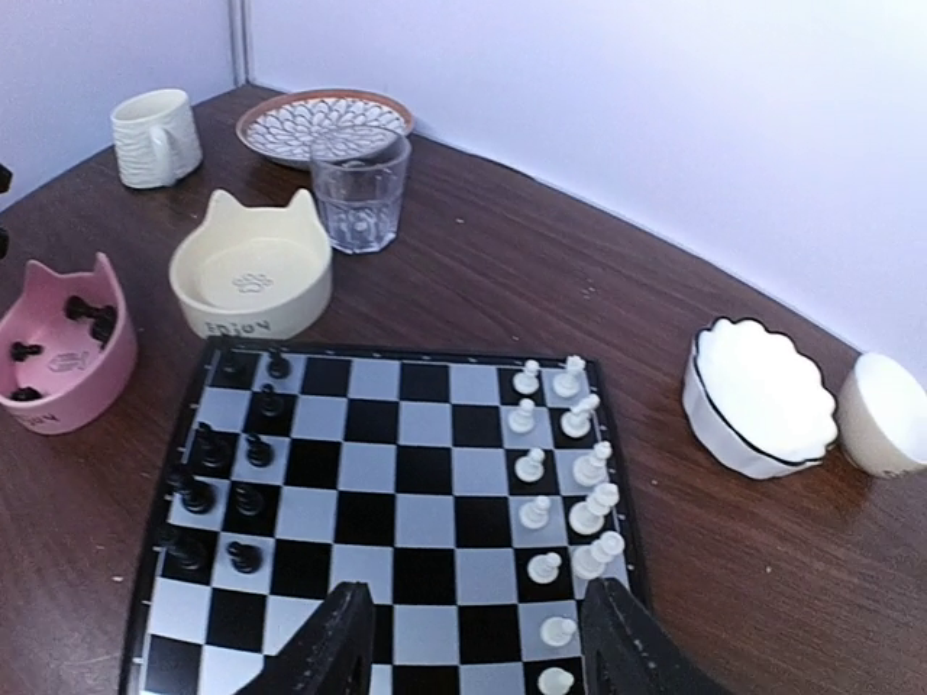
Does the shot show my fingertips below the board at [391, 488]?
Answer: yep
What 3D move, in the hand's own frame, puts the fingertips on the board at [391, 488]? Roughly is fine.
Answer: left: 5 centimetres, down: 9 centimetres, forward: 15 centimetres
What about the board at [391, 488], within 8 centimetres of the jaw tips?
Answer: nope
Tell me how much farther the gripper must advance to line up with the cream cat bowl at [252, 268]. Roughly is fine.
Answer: 30 centimetres
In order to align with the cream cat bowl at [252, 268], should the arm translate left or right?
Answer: left
